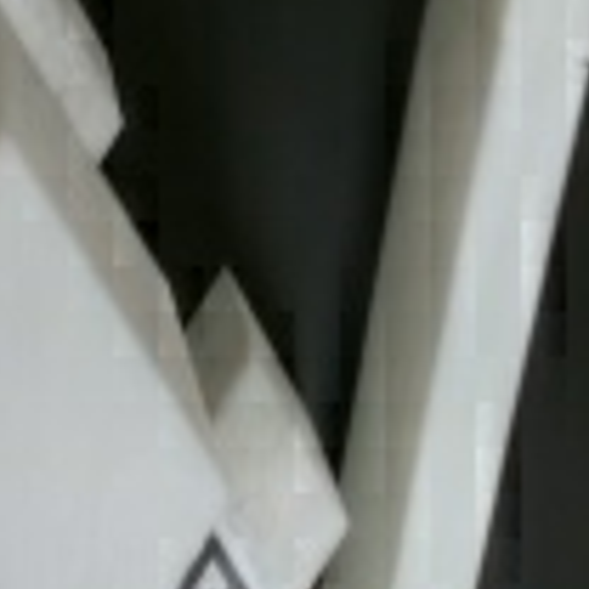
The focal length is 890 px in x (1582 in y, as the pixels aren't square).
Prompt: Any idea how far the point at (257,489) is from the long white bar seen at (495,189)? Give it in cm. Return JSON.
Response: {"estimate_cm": 5.7}

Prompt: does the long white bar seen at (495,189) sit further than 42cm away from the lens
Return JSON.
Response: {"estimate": false}

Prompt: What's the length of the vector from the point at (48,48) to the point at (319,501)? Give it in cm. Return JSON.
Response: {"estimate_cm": 7.4}

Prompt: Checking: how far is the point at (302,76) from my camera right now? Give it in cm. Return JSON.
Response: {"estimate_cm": 18.9}

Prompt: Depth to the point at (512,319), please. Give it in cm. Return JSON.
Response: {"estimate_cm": 18.4}

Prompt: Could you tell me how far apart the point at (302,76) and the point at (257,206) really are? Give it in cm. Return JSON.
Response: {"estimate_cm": 1.8}

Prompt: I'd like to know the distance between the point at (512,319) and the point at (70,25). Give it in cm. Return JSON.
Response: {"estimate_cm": 9.3}

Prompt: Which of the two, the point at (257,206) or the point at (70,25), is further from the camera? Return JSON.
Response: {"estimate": "point at (257,206)"}

